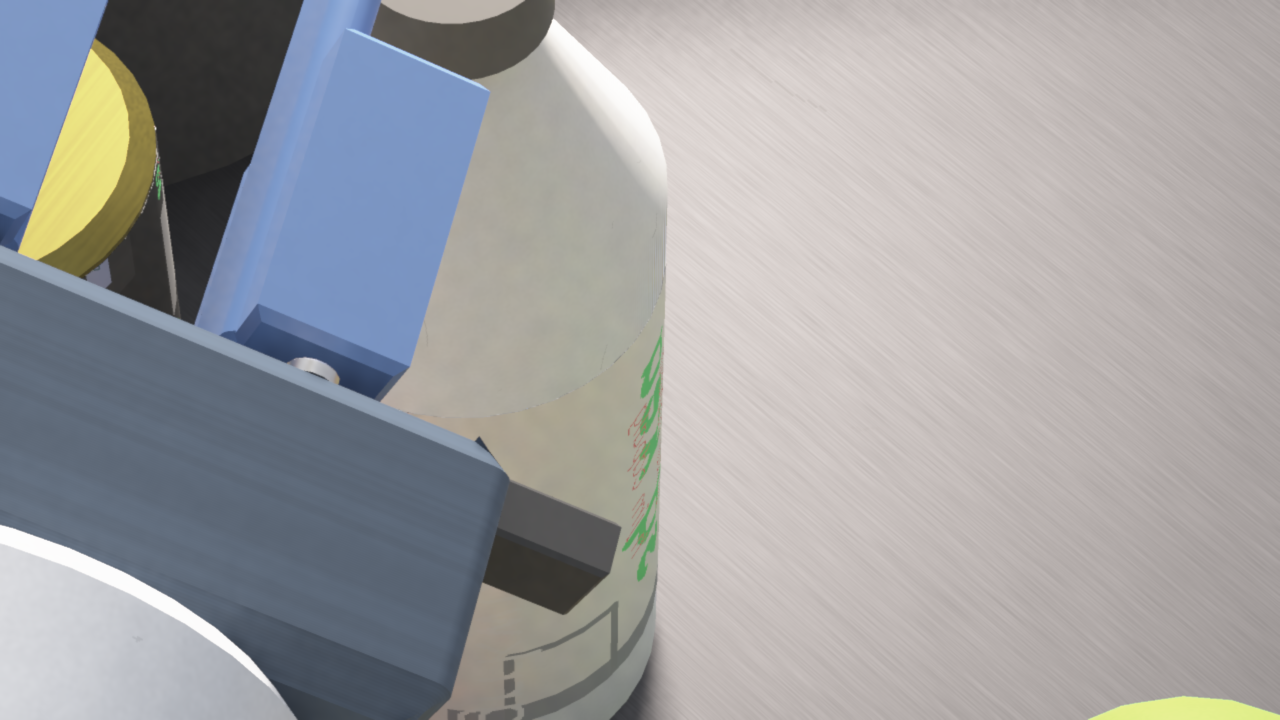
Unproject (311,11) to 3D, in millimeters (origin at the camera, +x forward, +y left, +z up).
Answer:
(398, 32, 34)

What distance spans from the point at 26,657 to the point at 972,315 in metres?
0.483

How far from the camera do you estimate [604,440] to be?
2.179 ft

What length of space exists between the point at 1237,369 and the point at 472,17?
0.243 meters

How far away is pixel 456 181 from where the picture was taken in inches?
14.88

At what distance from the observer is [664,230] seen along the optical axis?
649mm

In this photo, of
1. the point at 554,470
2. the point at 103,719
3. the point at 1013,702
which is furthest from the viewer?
the point at 1013,702

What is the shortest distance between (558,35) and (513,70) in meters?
0.017

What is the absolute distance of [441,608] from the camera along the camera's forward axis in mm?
350

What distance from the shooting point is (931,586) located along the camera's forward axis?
756 millimetres

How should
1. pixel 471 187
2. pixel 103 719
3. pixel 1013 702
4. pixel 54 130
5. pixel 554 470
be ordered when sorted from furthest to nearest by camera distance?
pixel 1013 702 → pixel 554 470 → pixel 471 187 → pixel 54 130 → pixel 103 719

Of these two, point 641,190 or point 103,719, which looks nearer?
point 103,719

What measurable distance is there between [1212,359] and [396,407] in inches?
8.14

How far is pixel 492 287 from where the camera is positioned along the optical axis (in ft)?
2.047

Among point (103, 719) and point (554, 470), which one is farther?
point (554, 470)

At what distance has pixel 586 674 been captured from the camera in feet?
2.356

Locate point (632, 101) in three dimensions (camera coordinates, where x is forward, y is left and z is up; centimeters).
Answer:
(65.0, 0.1, 4.1)

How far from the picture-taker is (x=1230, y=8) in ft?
2.753

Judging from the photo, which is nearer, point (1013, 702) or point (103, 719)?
point (103, 719)

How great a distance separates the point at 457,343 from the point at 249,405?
277 millimetres

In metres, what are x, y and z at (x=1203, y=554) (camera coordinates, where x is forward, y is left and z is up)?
(0.761, -0.105, -0.036)

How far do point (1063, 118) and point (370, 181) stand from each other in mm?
462

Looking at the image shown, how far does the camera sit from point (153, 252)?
669mm
